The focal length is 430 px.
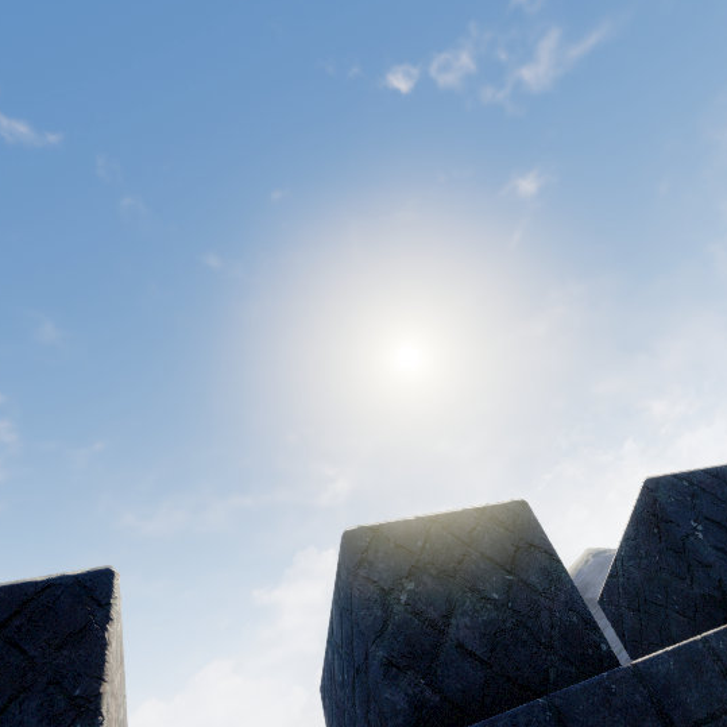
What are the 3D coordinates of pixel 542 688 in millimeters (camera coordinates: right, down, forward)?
(883, 1600, 2242)

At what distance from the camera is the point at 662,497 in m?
3.43

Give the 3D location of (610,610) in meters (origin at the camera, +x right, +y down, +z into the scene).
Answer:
(2.12, 2.12, 3.87)

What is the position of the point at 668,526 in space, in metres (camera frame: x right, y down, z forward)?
(2.31, 1.23, 3.38)

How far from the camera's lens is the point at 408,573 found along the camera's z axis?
245 centimetres

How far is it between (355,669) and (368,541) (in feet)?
2.04

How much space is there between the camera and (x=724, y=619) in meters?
3.07

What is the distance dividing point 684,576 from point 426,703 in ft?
7.88

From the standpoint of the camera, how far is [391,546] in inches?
100.0

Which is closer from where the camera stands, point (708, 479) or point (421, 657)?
point (421, 657)

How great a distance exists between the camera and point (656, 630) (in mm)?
3508

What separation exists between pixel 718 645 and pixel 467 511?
137cm

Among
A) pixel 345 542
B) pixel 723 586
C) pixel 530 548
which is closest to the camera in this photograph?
pixel 345 542

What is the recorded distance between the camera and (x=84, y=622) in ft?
6.24

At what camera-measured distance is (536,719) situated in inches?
74.4

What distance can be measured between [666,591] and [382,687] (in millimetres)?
2592

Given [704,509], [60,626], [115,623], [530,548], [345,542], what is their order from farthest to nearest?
1. [704,509]
2. [530,548]
3. [345,542]
4. [115,623]
5. [60,626]

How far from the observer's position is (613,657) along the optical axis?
8.01 ft

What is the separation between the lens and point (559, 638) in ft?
7.99

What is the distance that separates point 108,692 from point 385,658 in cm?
119

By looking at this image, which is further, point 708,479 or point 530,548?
point 708,479

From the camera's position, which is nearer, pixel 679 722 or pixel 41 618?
pixel 41 618

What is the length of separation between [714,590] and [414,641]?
2.35 meters
